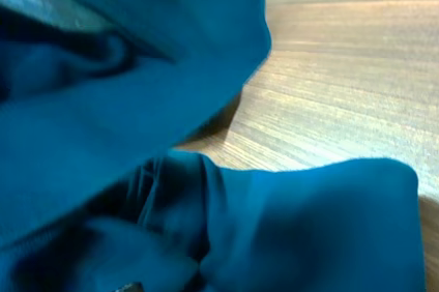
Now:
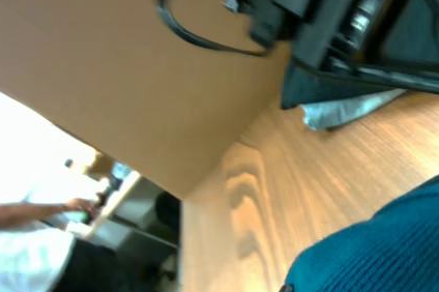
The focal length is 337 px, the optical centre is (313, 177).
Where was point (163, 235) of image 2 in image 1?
out of view
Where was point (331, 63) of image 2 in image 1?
moved
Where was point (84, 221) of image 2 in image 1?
out of view
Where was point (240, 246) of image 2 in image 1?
out of view
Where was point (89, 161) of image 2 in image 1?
out of view
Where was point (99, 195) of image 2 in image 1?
out of view
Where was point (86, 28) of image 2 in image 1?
out of view
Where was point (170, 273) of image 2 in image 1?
out of view
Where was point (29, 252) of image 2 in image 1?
out of view
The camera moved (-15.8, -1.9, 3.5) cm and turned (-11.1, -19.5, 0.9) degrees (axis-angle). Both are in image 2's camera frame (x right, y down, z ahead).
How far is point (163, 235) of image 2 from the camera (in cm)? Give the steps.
Same point in image 1: out of view, so can't triangulate
Depth by eye ≈ 273.4 cm
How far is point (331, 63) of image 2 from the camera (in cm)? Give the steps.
Same point in image 1: it moved, so can't triangulate
Depth by eye ≈ 15.5 cm
